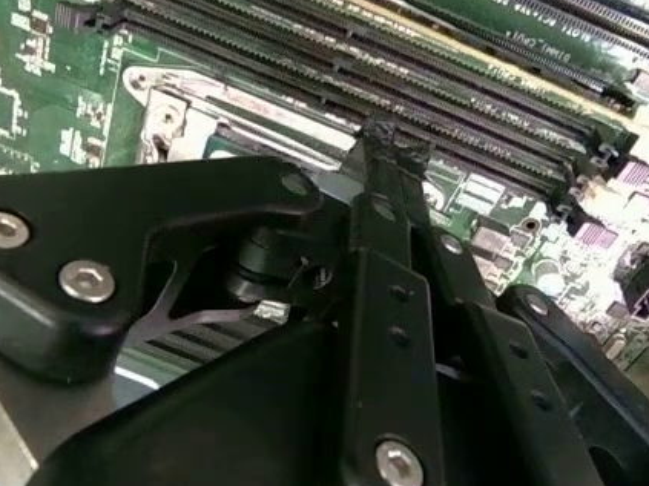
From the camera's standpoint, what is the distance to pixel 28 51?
0.181m

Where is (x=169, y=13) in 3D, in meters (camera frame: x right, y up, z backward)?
(-0.043, 0.063, -0.165)

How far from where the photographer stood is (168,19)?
0.545 feet

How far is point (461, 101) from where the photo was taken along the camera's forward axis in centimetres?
16.6

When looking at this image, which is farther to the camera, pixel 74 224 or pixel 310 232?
pixel 310 232

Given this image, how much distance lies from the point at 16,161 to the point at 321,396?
0.562 ft

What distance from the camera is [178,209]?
91 mm

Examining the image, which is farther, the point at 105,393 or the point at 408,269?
the point at 408,269

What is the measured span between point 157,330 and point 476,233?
112 millimetres

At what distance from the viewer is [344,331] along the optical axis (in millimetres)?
82

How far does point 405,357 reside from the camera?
0.259ft

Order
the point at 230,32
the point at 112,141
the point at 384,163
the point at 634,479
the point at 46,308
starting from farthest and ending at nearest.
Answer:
1. the point at 112,141
2. the point at 230,32
3. the point at 384,163
4. the point at 634,479
5. the point at 46,308

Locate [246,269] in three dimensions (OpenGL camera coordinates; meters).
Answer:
(-0.014, -0.004, -0.108)

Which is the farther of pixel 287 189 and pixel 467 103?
pixel 467 103

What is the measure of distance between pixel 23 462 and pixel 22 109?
158mm

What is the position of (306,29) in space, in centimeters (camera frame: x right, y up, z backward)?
(-0.5, 5.7, -16.1)

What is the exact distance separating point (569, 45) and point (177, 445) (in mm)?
139

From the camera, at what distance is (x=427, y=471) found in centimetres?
6.4

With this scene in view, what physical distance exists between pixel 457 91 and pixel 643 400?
0.093 m

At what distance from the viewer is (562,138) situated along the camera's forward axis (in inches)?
6.51

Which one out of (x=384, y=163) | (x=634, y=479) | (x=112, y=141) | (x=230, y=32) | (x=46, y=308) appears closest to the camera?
(x=46, y=308)

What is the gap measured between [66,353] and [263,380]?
2.3 centimetres

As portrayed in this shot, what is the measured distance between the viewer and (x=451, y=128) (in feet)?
0.546
